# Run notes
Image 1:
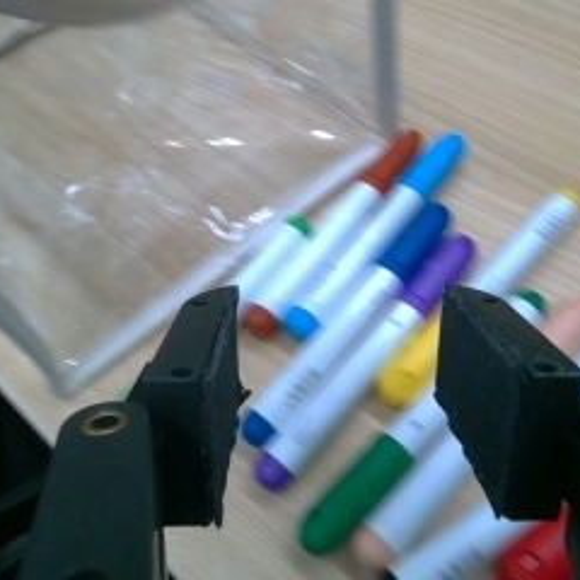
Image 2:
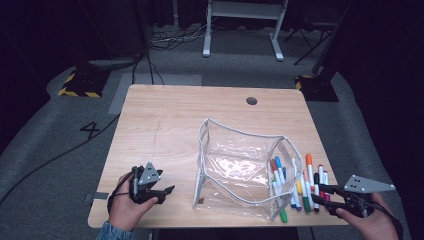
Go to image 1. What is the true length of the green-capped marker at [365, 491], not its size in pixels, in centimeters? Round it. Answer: 5 centimeters
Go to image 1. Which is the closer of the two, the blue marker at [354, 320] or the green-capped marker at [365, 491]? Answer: the green-capped marker
